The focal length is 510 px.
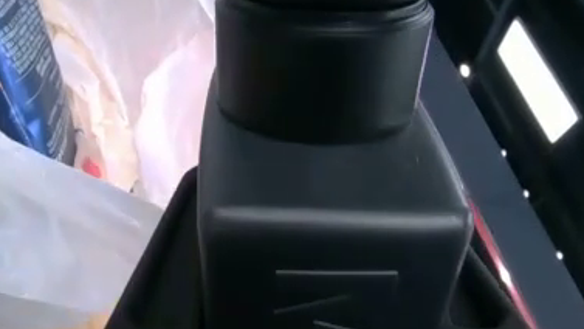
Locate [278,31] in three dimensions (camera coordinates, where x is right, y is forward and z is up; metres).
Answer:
(-0.002, 0.065, 0.017)

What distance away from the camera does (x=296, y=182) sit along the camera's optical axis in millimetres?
65

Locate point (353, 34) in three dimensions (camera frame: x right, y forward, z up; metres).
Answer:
(0.007, 0.064, 0.016)

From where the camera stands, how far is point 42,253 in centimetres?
11.8

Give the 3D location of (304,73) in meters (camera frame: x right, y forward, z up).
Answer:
(0.001, 0.067, 0.012)

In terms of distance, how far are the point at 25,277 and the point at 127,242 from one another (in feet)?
0.085

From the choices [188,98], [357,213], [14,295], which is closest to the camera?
[357,213]

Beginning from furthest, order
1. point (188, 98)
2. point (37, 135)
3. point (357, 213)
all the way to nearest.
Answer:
point (188, 98) → point (37, 135) → point (357, 213)

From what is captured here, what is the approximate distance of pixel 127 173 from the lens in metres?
0.322

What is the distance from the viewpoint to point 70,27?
1.182 ft

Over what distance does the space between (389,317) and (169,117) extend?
0.961 ft

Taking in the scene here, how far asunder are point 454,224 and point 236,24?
0.125 feet

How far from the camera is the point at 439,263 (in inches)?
2.54

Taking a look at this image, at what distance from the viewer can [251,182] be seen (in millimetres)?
65

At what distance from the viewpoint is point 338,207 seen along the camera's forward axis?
0.062m

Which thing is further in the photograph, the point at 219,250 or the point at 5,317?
the point at 5,317

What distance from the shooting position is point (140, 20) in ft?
1.163

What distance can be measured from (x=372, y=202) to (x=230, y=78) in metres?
0.027

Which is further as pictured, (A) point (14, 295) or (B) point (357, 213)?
(A) point (14, 295)

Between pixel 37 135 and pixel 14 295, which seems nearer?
pixel 14 295

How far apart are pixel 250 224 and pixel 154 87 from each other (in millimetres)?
314

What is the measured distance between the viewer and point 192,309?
7.9cm

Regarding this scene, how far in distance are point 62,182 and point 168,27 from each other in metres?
0.264
